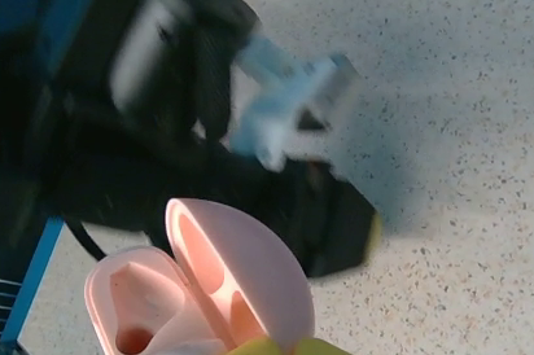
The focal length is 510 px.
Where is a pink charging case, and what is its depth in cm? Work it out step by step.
Location: (167, 315)
Endpoints: (91, 317), (295, 256)
Apparent span = sqrt((295 - 91)^2 + (317 - 256)^2) = 213 px
Physical span: about 4.5 cm
Distance from the camera = focal length * physical span / apparent span = 510 * 4.5 / 213 = 10.8 cm
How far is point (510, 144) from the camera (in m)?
0.32
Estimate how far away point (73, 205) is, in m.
0.21
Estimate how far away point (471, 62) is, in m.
0.36
